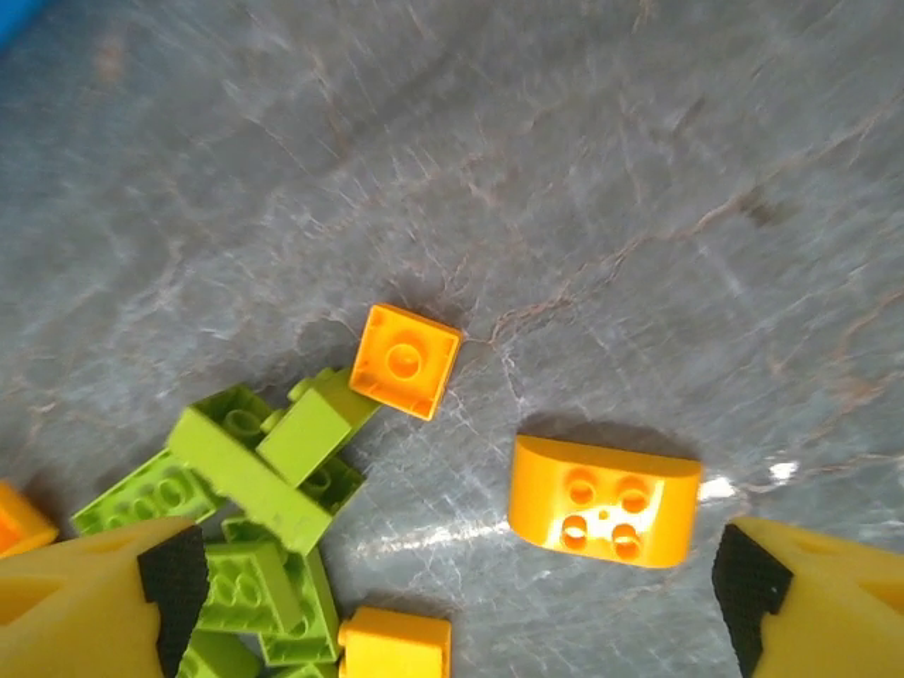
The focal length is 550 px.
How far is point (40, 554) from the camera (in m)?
0.076
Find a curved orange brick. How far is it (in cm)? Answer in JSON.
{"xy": [606, 502], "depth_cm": 17.5}
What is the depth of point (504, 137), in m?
0.182
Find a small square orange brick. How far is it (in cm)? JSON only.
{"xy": [406, 360], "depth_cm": 19.0}
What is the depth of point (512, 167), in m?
0.183
